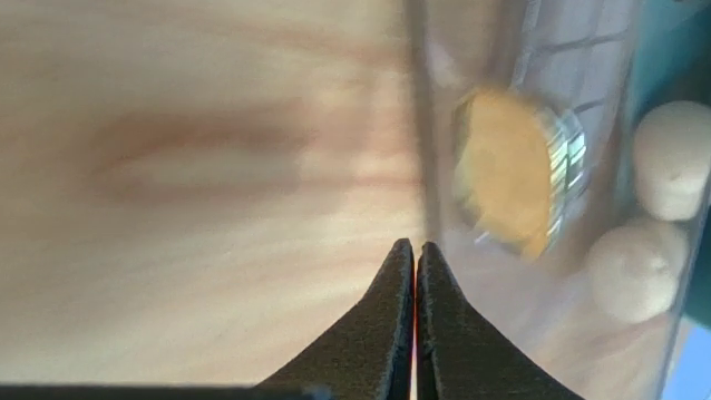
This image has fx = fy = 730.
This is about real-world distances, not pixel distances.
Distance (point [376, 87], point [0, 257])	9 cm
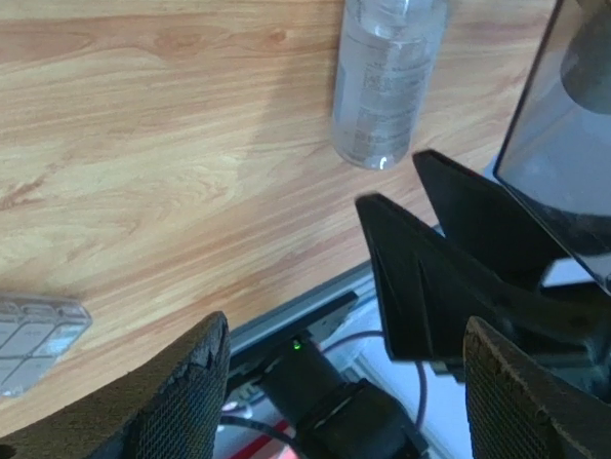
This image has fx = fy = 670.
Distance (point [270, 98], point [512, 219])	15 cm
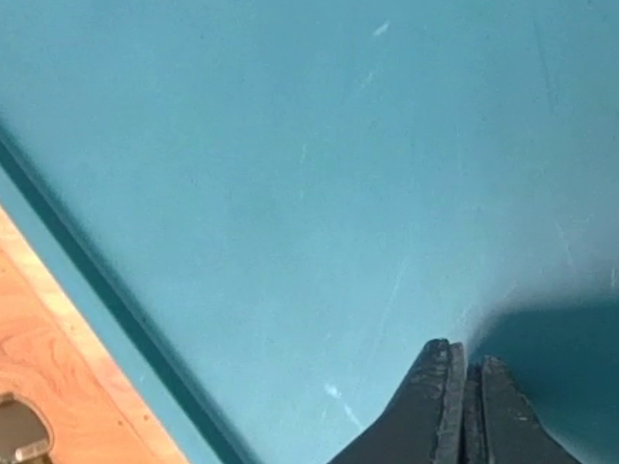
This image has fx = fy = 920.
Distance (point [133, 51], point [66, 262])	5 cm
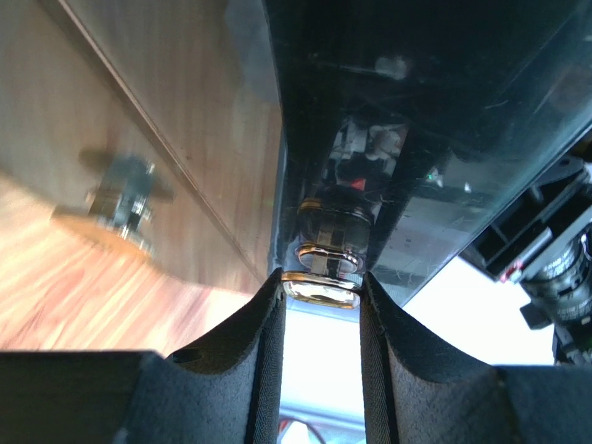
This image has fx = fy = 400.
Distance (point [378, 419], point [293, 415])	86 cm
